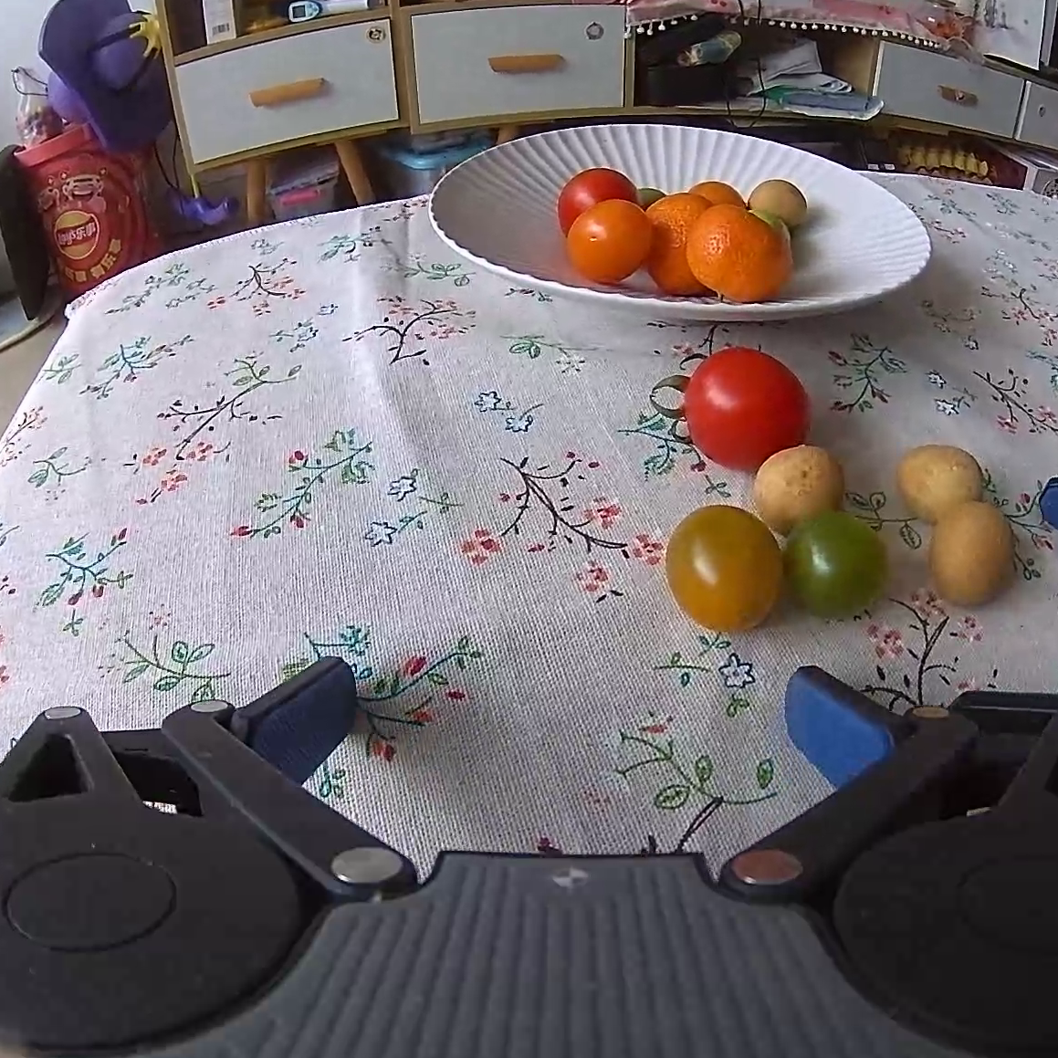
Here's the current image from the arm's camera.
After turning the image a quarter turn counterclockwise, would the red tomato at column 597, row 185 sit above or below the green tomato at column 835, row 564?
below
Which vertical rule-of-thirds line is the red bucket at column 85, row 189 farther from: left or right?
right
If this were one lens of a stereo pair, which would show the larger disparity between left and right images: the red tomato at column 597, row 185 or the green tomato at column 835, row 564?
the green tomato
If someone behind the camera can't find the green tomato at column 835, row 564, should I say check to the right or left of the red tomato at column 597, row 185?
right
